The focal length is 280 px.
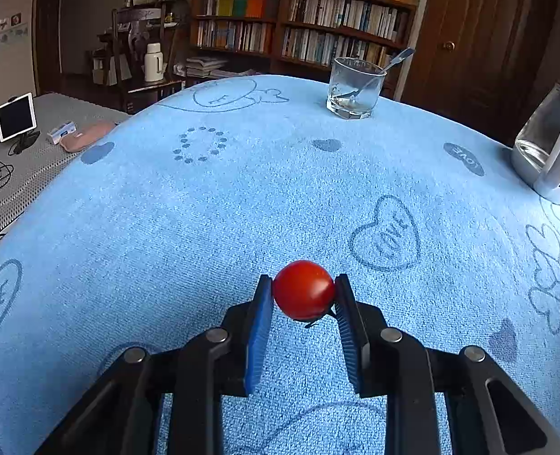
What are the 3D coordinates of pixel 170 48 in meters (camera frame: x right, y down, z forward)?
(-0.886, -1.359, 1.700)

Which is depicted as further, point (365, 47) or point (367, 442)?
point (365, 47)

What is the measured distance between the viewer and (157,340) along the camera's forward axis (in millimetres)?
127

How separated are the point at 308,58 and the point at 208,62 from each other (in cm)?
81.8

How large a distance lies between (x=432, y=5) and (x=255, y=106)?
5.553ft

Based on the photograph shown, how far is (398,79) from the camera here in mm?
1455

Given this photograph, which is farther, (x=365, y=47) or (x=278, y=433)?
(x=365, y=47)

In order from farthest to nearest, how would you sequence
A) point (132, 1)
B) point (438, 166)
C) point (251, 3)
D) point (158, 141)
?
1. point (132, 1)
2. point (251, 3)
3. point (438, 166)
4. point (158, 141)

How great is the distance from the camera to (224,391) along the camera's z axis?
2.70 inches

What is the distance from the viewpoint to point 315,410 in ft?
0.370

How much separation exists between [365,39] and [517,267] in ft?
5.338

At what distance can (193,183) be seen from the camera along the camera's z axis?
0.689ft

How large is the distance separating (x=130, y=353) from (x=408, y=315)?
0.152 metres

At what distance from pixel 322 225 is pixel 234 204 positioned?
6.6cm

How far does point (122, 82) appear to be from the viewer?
58.44 inches

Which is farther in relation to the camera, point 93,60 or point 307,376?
point 93,60

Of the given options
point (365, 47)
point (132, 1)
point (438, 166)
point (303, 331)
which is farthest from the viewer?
point (132, 1)

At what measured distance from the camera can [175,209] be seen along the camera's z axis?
0.189 metres

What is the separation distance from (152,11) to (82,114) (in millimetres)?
949

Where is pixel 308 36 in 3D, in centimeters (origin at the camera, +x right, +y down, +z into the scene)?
(15.9, -121.3, 146.4)

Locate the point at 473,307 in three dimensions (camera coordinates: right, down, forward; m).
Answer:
(0.136, 0.060, 0.158)

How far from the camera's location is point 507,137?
4.195ft

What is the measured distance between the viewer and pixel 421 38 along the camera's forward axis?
1.264m
